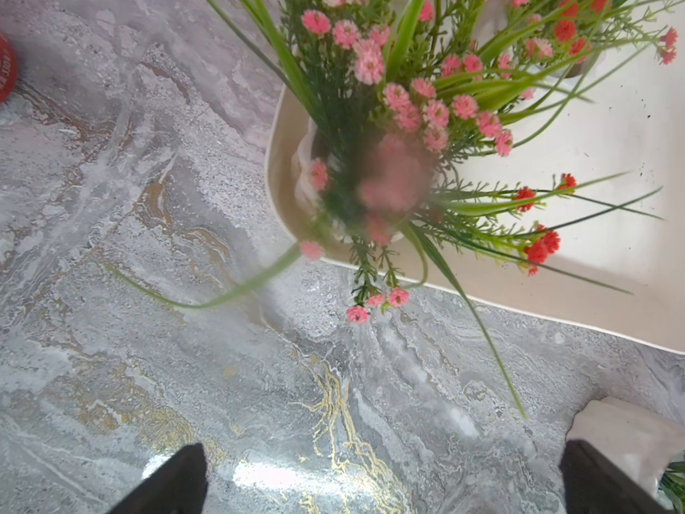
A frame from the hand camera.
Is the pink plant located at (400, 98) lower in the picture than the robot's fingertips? No
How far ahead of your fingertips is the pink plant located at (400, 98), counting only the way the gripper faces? 77 millimeters
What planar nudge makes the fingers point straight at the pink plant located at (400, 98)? Right by 5 millimeters, then up by 74 millimeters
